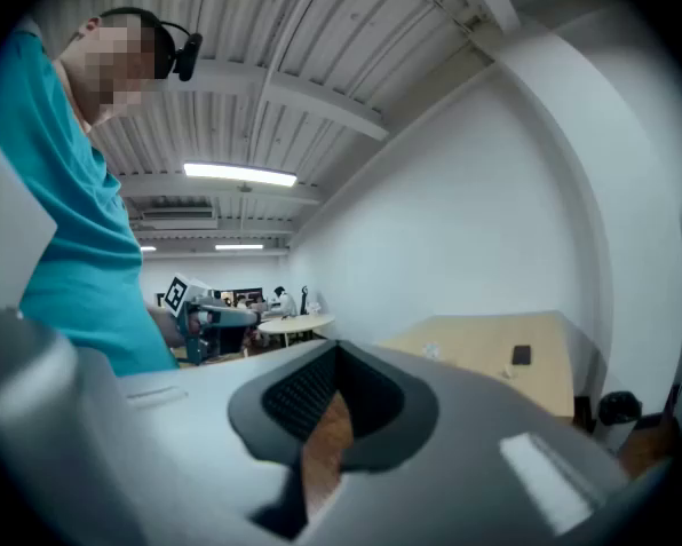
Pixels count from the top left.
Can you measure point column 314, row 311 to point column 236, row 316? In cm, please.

218.7 cm

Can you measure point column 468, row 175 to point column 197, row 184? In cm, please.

334.2 cm

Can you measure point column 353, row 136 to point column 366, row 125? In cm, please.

59.1 cm

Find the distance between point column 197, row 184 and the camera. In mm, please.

1914 mm

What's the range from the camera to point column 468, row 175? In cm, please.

108.9 cm

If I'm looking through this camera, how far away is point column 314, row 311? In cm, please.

238.5 cm

